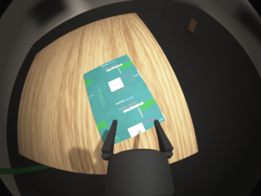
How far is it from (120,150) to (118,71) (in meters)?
0.23

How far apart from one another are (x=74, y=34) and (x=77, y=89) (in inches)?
18.30

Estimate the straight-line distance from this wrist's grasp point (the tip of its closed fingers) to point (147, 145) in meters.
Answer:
0.10

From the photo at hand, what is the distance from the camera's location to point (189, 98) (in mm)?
942

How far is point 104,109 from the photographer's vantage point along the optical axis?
248mm

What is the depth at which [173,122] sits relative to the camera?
0.23m

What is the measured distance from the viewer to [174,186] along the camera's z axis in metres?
0.63

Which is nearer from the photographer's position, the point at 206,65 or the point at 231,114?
the point at 231,114

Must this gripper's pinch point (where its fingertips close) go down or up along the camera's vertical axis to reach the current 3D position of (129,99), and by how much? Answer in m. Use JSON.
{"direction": "up", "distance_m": 0.036}

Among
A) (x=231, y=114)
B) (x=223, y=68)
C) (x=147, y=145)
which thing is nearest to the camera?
(x=147, y=145)

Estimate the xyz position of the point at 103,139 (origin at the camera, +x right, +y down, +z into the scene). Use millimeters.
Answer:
(-68, 106, 221)

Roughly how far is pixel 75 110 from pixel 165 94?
27.5cm

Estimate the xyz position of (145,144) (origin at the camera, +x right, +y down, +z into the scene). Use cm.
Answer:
(3.6, 11.6, 21.7)

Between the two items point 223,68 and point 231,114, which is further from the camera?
point 223,68

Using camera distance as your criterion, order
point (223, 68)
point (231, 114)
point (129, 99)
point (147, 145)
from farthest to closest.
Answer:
point (223, 68), point (231, 114), point (129, 99), point (147, 145)

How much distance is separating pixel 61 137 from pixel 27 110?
33.6 cm

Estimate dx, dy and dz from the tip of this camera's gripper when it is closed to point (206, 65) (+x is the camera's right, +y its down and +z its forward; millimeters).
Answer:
(1167, -541, 920)

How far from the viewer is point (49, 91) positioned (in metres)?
0.31

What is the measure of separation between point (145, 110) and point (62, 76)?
35.6 centimetres

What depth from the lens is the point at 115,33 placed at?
381 millimetres

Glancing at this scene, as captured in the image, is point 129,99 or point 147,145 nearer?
point 147,145

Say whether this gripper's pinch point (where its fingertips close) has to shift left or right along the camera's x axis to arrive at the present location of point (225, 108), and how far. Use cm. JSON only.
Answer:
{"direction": "right", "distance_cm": 130.3}

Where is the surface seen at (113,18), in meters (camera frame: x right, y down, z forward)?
(-0.111, -0.506, 0.454)

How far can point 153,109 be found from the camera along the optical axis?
236 millimetres

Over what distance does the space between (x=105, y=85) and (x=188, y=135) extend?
0.28 metres

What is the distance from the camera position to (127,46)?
33.6 centimetres

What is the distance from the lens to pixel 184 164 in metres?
0.71
